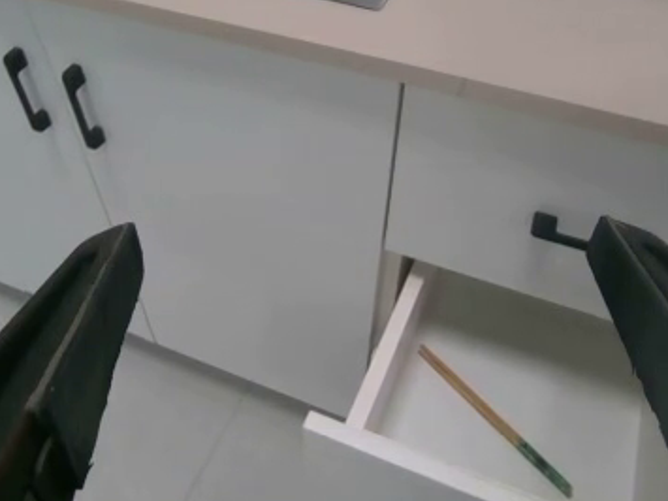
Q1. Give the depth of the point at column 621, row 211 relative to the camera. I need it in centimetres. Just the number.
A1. 49.7

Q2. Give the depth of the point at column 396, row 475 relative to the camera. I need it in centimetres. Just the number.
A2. 52.2

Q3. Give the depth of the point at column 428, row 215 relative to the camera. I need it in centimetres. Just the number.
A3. 57.8

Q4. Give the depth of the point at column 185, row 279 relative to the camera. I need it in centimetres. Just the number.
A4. 81.4

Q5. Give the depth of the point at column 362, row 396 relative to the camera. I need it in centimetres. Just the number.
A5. 60.7

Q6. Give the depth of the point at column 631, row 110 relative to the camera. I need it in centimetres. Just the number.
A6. 42.1

